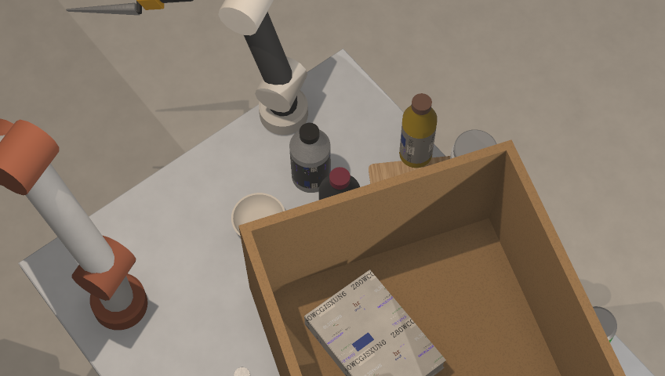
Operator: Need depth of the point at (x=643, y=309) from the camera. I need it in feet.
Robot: 8.8 ft.
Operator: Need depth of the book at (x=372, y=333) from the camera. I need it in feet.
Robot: 5.6 ft.
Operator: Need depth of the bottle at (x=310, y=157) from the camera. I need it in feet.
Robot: 5.8 ft.
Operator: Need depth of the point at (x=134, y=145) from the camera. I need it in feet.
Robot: 9.5 ft.
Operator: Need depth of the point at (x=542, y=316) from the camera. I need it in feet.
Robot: 5.6 ft.
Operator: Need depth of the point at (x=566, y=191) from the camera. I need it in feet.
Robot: 9.3 ft.
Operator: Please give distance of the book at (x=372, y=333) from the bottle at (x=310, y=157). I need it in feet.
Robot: 0.9 ft.
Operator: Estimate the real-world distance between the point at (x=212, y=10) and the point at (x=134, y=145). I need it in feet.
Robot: 1.4 ft.
